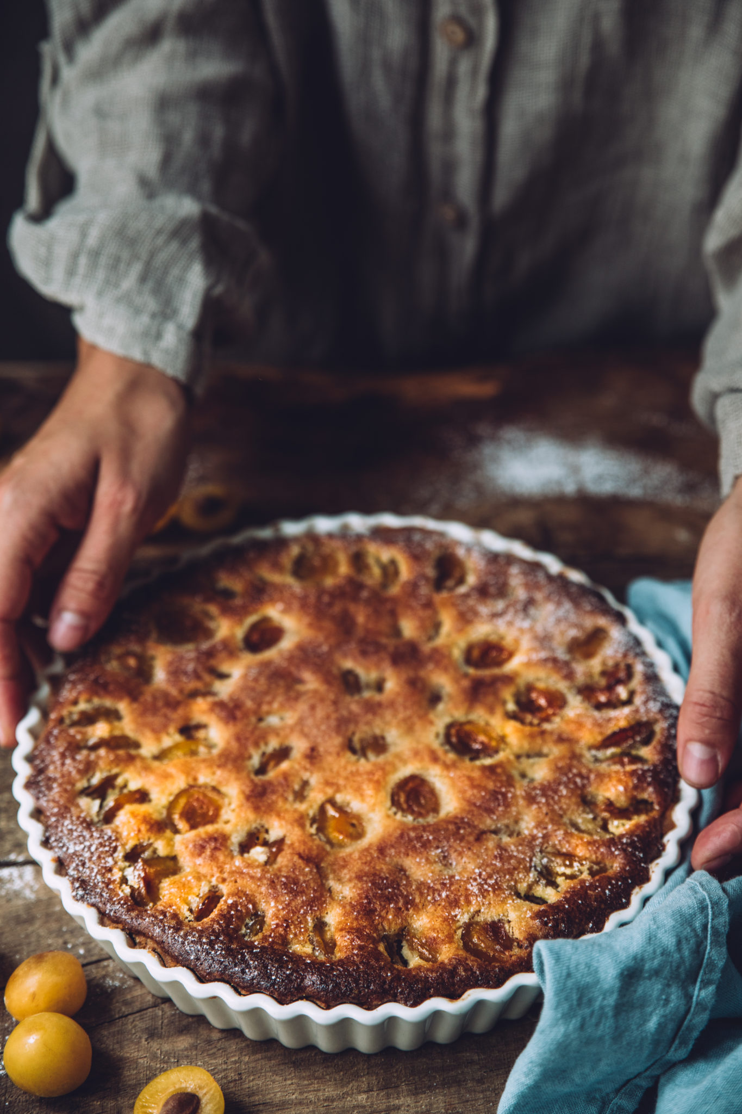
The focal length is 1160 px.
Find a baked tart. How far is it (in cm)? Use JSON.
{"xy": [356, 768], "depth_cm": 49.5}
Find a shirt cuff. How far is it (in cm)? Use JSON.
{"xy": [147, 275], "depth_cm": 57.6}
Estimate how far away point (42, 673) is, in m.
0.54
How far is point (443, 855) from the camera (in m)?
0.47
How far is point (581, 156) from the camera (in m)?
0.74
